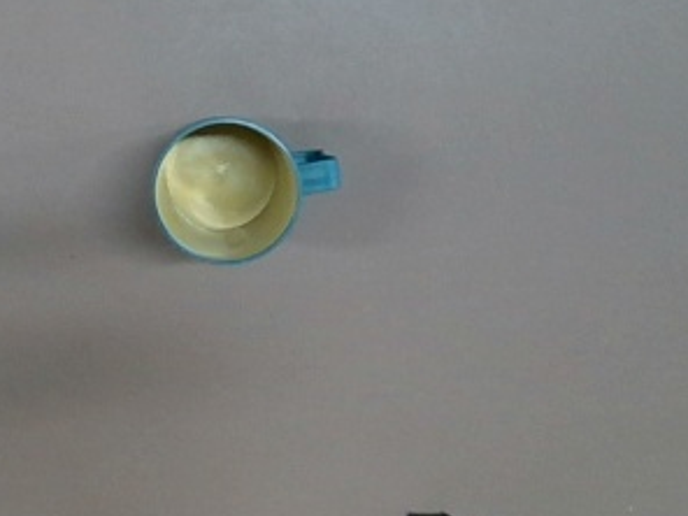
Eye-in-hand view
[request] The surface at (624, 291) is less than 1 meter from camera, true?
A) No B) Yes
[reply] B)
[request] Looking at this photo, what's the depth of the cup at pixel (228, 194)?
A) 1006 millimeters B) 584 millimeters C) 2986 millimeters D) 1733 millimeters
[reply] B)
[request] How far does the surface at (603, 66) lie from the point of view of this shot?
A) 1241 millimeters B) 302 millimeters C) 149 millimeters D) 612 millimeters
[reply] D)
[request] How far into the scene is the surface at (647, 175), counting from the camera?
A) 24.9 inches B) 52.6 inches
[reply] A)
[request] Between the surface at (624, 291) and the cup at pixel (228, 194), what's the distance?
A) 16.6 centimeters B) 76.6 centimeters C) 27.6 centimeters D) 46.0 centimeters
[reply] C)
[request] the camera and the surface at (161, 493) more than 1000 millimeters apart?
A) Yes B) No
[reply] B)
